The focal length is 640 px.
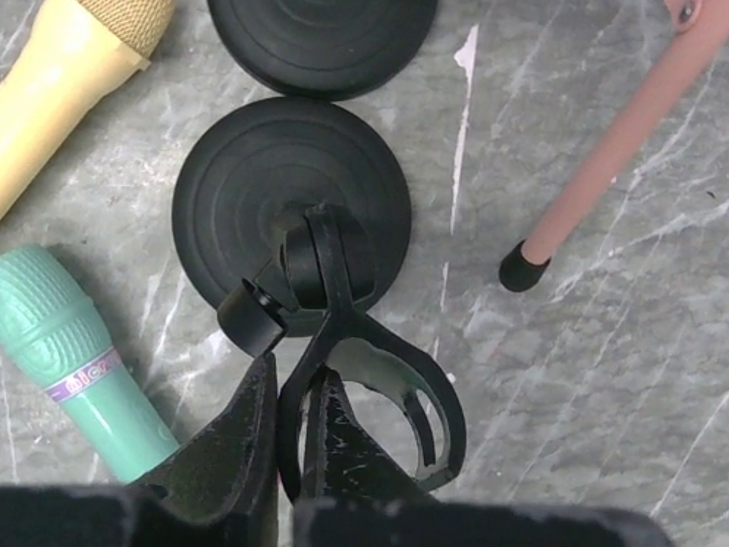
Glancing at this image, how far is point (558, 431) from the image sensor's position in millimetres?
341

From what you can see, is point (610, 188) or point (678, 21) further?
point (610, 188)

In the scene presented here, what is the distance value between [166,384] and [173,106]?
14.0 cm

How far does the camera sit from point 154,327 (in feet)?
1.040

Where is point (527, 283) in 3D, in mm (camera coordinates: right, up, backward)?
(80, -5, -316)

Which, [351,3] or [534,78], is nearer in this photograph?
[351,3]

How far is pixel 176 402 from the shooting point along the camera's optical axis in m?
0.322

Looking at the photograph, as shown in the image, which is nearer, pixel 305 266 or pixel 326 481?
pixel 326 481

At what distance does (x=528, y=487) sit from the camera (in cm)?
34.3

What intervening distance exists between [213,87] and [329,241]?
0.668 ft

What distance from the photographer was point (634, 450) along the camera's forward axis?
34.6 centimetres

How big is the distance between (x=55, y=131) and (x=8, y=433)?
6.28 inches

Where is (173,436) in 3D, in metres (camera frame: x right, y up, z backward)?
(-0.096, -0.082, -0.309)

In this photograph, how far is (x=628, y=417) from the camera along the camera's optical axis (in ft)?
1.126

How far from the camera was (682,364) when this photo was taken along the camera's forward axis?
34.2cm

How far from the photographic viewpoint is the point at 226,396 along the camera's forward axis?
32.3 cm

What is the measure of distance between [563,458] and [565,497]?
0.075 ft
